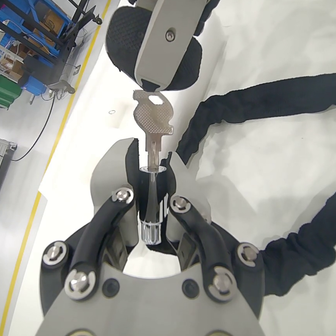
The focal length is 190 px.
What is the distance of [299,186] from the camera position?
159 millimetres

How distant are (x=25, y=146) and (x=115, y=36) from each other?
2.899 meters

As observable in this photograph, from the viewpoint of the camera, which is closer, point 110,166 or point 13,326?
point 110,166

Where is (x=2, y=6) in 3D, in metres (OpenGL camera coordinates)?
(-1.844, 1.805, -1.670)

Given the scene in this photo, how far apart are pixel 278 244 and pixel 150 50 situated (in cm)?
16.2

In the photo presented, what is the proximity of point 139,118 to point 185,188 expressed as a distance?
52 millimetres

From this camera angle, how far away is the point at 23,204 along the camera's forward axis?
5.922 ft

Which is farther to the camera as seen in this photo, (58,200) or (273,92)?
(58,200)

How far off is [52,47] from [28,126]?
3.780ft

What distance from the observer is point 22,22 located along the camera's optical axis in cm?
190.1

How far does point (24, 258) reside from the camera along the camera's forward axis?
4.810ft

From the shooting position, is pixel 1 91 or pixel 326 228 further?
pixel 1 91

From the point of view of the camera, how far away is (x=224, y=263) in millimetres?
68

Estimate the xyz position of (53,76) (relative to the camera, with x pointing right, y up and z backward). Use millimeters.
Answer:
(-1290, 1037, -1915)

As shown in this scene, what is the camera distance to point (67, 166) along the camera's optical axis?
0.924 ft

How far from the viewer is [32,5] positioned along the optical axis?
78.33 inches

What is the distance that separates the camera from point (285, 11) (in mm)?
211

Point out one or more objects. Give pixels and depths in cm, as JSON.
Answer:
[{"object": "black fabric sleeve", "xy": [288, 85], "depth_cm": 17.1}, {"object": "silver key", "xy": [152, 116], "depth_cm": 11.7}, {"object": "keyhole", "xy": [152, 169], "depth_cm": 11.9}]
